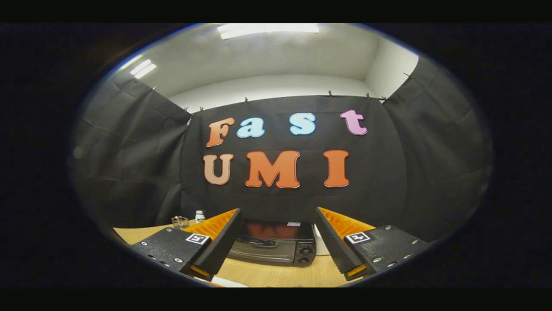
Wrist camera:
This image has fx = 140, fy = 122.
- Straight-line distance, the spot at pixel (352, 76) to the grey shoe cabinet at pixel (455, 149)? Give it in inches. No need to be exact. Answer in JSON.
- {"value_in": null}
- Check: the spot at pixel (365, 182) nearer than 20 inches to camera? Answer in JSON.
- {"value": false}
- Where in the image can you see a black cloth wall? Answer in JSON.
- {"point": [388, 173]}
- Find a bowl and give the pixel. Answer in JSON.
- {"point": null}
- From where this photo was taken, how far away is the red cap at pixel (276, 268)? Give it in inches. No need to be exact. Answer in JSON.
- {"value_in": null}
